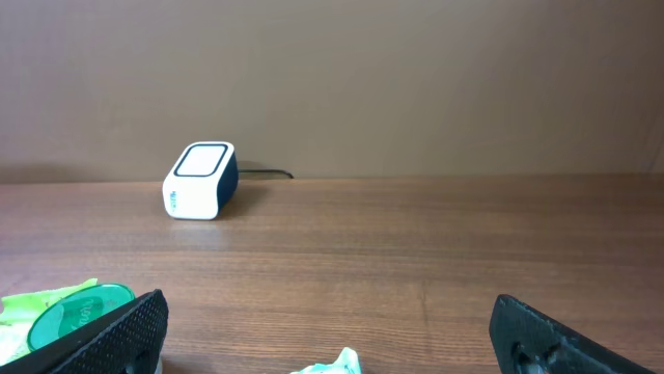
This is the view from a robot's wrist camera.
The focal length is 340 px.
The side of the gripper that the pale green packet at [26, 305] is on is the left.
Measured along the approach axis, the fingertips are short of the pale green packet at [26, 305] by 0.17 m.
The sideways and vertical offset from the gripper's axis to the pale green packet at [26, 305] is 0.29 m left and 0.17 m down.
